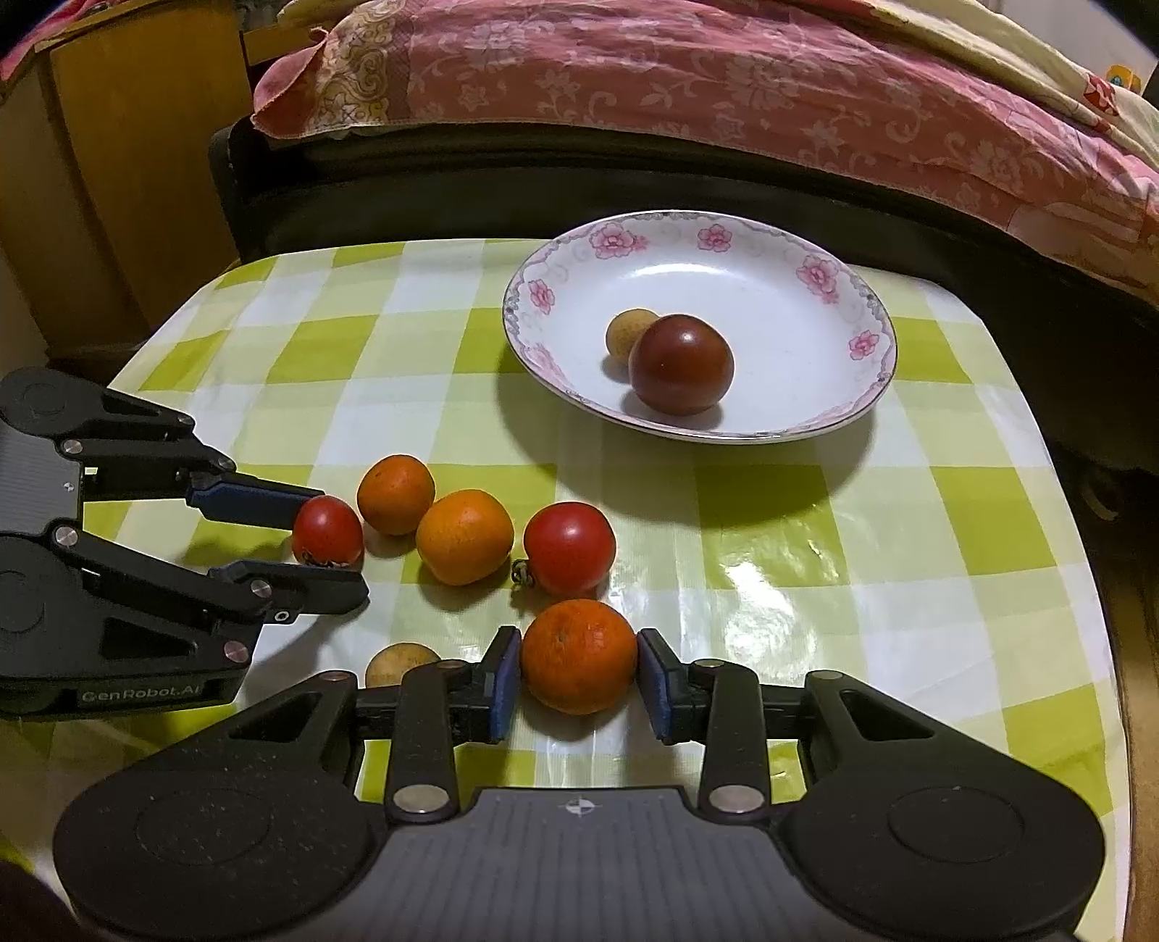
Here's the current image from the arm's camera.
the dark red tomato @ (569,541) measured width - 3.0 centimetres.
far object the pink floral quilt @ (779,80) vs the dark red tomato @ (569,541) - The pink floral quilt.
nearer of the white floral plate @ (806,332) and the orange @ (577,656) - The orange.
